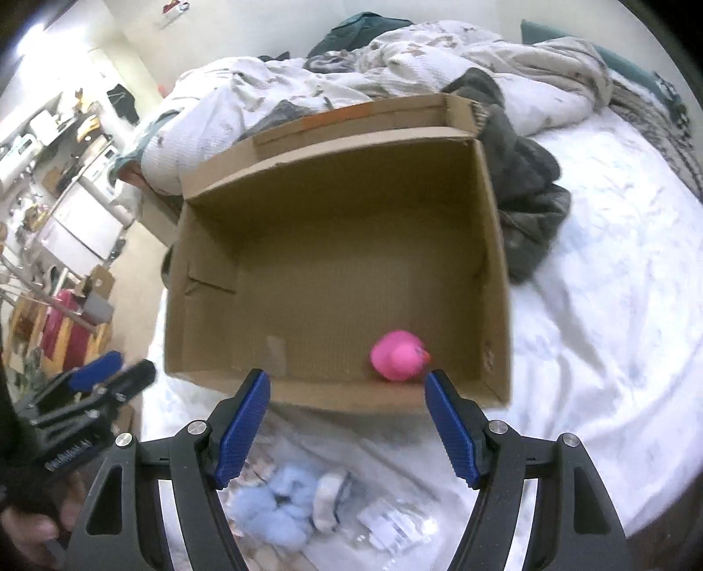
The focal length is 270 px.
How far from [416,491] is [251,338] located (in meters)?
0.238

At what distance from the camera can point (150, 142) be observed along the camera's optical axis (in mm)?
383

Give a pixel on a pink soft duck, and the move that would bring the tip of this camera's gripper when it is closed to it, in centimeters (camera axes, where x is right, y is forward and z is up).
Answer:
(399, 354), offset (3.9, 8.2, -0.4)

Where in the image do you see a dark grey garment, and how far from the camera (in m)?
(527, 193), 0.217 m

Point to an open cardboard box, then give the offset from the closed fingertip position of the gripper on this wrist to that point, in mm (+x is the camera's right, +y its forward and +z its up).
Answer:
(497, 245), offset (89, 15, 73)

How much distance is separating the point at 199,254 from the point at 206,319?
0.072 m

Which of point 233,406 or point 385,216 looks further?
point 385,216

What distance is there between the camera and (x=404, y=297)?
0.255 metres

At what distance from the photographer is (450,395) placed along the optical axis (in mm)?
89

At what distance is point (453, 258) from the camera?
0.806 feet

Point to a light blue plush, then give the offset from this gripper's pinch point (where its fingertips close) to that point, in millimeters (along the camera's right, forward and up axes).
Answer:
(281, 505), offset (-60, 53, -138)

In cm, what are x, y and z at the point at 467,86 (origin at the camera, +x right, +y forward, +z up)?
(12.4, 19.5, 23.0)

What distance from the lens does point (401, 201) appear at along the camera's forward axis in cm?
25.5

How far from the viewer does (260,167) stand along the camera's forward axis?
0.206m

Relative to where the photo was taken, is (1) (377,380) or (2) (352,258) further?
(2) (352,258)

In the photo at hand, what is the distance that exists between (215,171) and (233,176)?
0.097 m

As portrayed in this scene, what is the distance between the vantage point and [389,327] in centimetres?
25.4

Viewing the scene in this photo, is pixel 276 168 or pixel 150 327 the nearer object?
pixel 276 168

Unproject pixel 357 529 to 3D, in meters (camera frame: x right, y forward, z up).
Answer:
(0.007, 0.179, -0.201)

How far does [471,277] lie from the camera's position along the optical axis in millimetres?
236

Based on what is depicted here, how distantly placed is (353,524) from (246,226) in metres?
0.346
